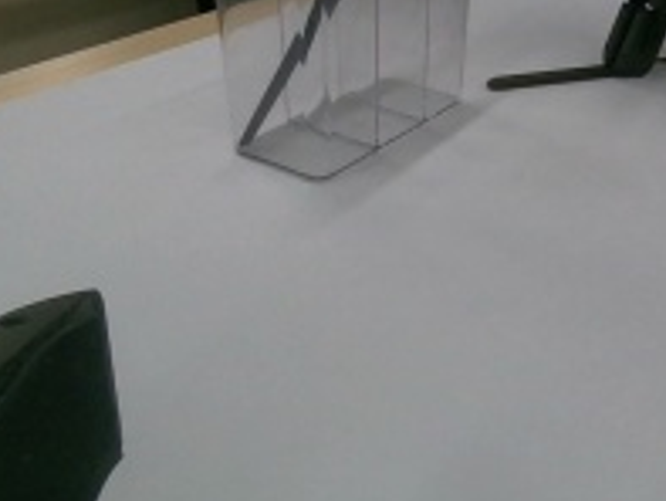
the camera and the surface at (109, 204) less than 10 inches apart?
No
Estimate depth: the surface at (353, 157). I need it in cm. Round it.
The camera is 35 centimetres from the surface at (353, 157).
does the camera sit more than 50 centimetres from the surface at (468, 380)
No
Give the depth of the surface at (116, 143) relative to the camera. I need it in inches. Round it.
The surface at (116, 143) sits about 15 inches away.
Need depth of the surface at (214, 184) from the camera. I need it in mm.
I'd say 345 millimetres.
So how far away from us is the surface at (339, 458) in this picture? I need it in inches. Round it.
Roughly 8 inches from the viewpoint.
